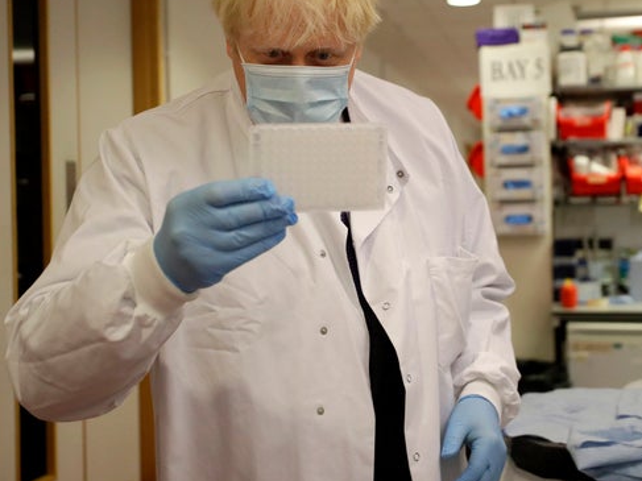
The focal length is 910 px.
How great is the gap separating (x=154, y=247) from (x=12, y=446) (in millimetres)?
2357

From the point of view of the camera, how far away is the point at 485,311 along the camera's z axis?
1.54 m

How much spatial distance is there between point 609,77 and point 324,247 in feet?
12.1

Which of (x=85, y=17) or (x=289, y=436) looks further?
(x=85, y=17)

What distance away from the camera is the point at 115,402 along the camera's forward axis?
120 cm

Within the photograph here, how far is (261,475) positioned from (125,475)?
281 centimetres

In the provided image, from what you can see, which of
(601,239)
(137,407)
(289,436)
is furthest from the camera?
(601,239)

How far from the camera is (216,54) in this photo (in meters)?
4.76

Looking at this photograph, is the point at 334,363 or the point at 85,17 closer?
the point at 334,363

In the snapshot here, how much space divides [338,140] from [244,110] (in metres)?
0.31

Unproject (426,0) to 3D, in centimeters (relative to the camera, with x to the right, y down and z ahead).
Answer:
(76, -174, 655)

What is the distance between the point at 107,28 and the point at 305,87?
2.76 metres

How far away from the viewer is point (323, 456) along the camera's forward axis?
124cm

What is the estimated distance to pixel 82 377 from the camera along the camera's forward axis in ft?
3.53

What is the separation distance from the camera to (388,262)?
1.33m

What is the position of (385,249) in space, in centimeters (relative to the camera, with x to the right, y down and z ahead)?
(10, 1, 134)

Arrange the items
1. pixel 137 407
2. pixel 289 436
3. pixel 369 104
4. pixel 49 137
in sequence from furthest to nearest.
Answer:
pixel 137 407, pixel 49 137, pixel 369 104, pixel 289 436

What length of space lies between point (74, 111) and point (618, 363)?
2586mm

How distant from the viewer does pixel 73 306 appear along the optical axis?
3.43ft

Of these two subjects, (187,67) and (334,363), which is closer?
(334,363)

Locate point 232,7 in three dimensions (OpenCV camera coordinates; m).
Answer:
(-0.12, -0.31, 1.22)

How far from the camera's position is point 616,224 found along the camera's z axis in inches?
197

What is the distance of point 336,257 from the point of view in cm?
132
